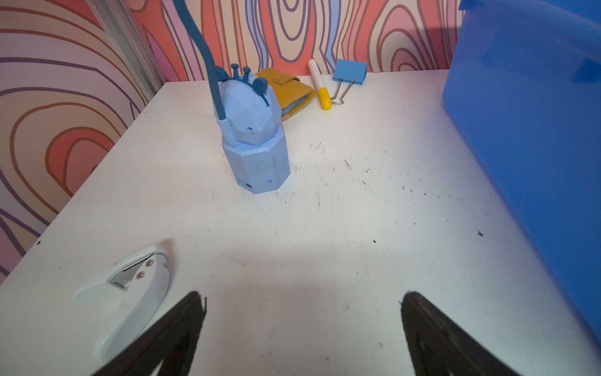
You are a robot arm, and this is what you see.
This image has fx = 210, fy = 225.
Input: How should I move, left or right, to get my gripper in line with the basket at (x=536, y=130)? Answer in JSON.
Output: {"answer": "right"}
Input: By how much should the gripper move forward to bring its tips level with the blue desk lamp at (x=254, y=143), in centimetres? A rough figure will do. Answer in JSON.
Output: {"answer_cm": 11}
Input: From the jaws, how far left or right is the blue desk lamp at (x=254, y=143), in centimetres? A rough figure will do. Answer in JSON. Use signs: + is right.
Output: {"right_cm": -4}
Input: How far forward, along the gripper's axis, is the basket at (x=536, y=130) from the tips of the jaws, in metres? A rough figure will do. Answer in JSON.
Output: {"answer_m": 0.10}
